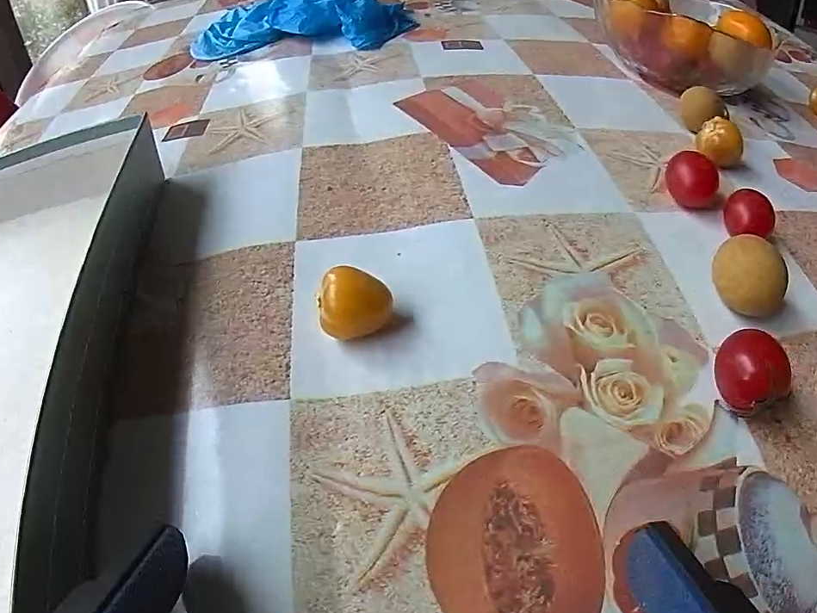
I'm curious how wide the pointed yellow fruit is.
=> 2.1 cm
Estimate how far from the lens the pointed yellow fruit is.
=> Approximately 14.3 cm.
